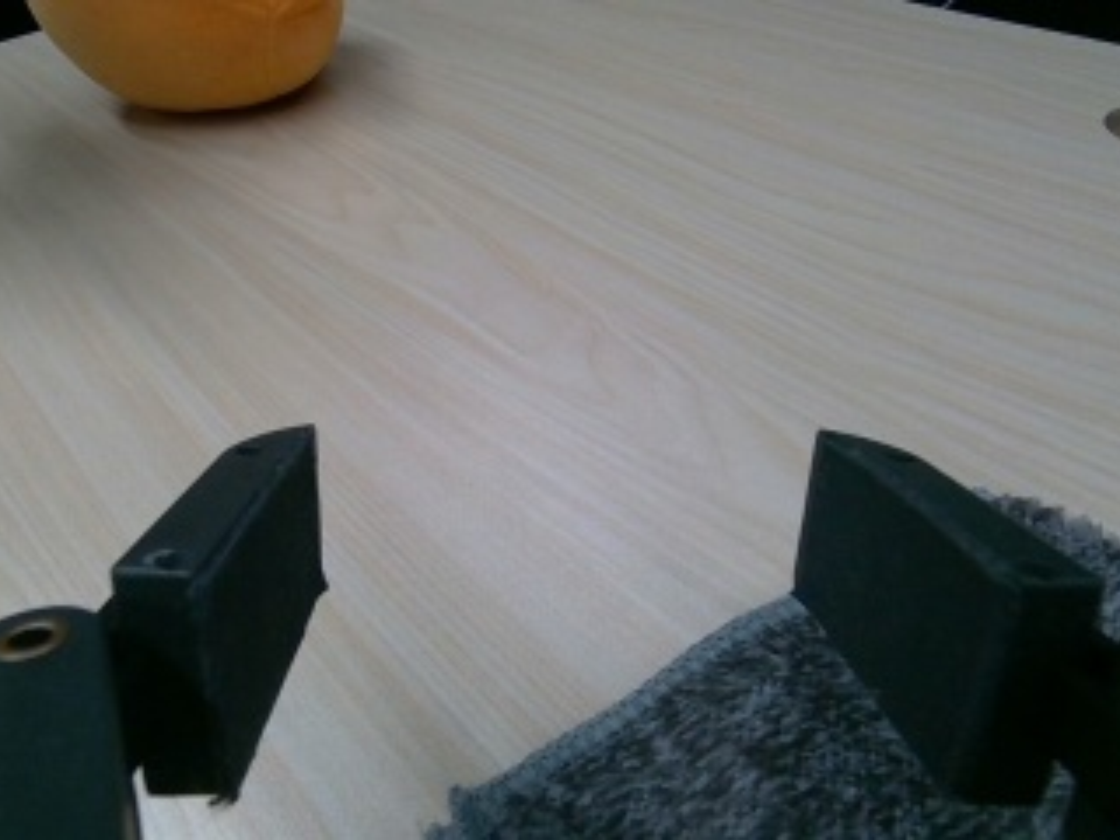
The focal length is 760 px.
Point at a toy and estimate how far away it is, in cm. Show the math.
Pixel: (190, 43)
Opposite edges: (68, 56), (330, 56)
Apparent span = 330 - 68 = 262 px
Actual span ≈ 12.2 cm
Depth = focal length · actual span / apparent span = 760 · 12.2 / 262 = 35.4 cm
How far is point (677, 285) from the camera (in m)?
0.261
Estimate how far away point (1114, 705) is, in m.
0.062
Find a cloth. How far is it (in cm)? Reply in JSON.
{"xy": [726, 750], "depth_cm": 13.0}
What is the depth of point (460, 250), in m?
0.284
